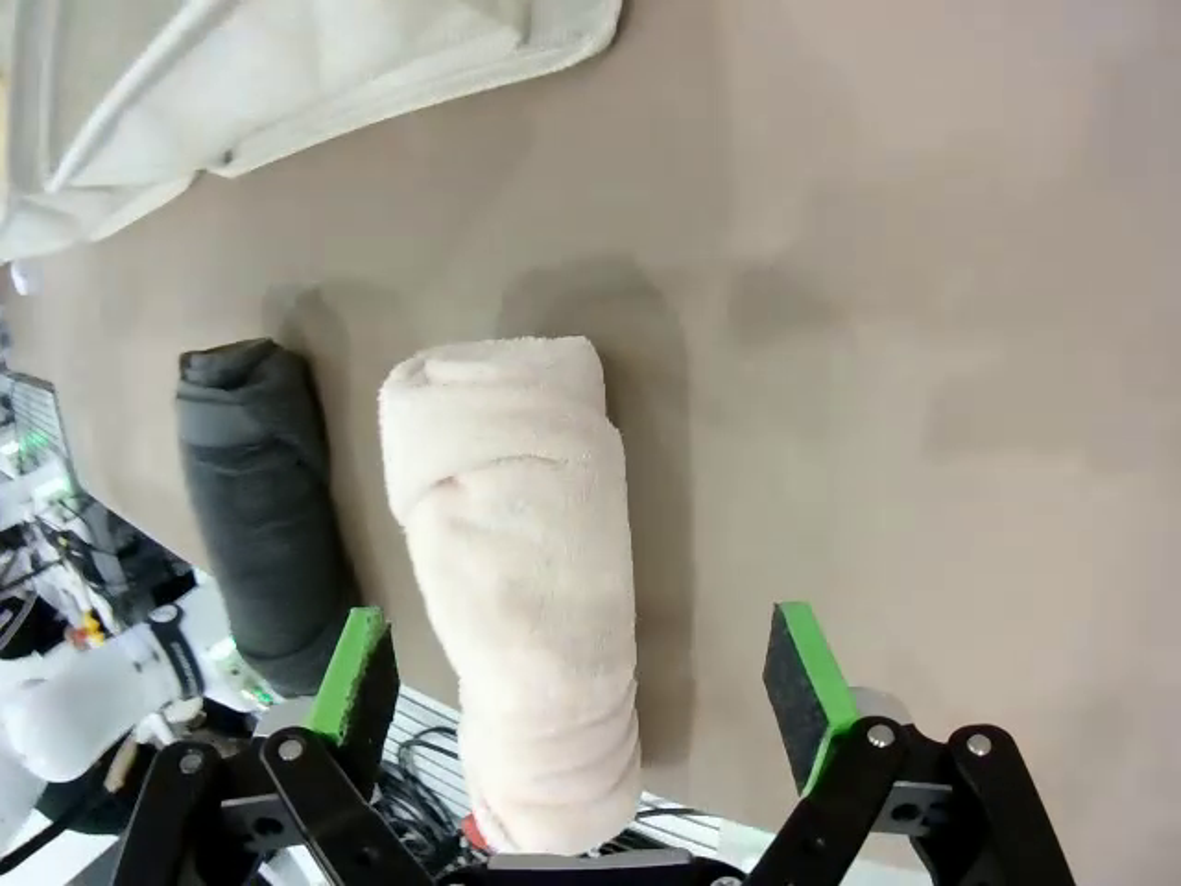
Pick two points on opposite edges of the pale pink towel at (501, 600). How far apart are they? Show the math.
True size: about 7.2 cm
Opposite edges: (427, 609), (634, 586)
Size in the image = sqrt((634 - 427)^2 + (609 - 586)^2) = 208 px
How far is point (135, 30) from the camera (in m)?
0.258
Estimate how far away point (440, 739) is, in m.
0.661
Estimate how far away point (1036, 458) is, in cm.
17.0
